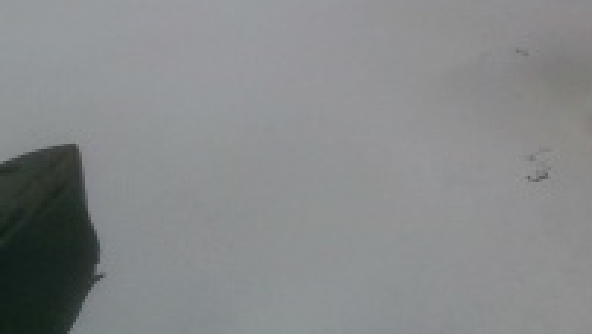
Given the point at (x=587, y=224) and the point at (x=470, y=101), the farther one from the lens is the point at (x=470, y=101).
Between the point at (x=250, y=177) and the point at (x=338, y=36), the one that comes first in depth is the point at (x=250, y=177).
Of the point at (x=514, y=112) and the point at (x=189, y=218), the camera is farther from the point at (x=514, y=112).
